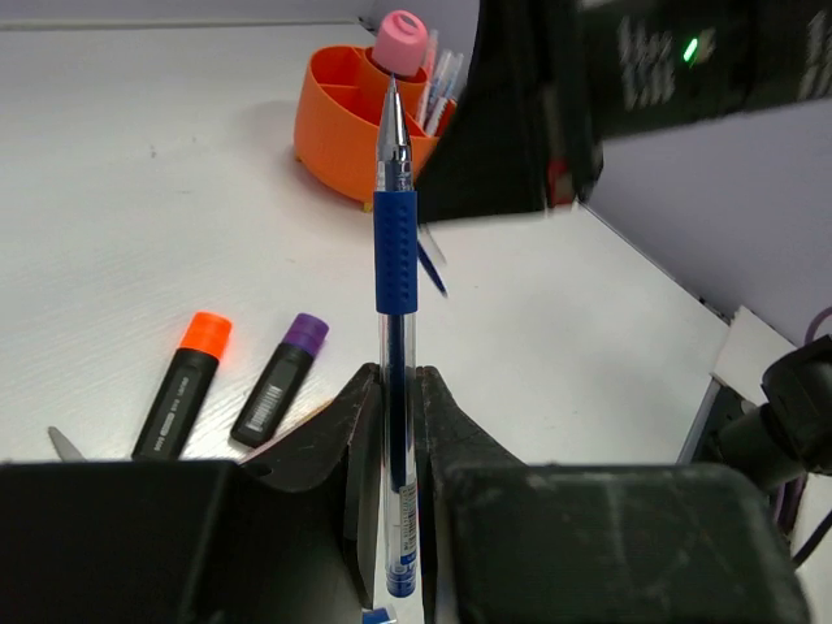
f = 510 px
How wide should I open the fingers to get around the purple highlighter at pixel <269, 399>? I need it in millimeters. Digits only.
25
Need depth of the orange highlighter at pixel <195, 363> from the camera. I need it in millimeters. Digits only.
313
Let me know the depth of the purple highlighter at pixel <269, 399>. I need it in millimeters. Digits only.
321
